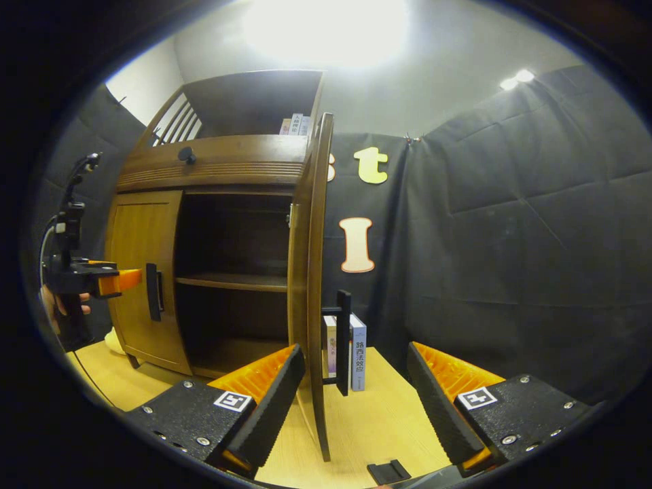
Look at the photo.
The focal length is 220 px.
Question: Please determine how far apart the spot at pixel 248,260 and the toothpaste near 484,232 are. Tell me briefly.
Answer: No toothpaste in view, so I can't say.

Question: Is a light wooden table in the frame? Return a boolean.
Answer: true

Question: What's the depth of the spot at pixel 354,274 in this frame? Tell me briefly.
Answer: The spot at pixel 354,274 sits about 115.0 cm away.

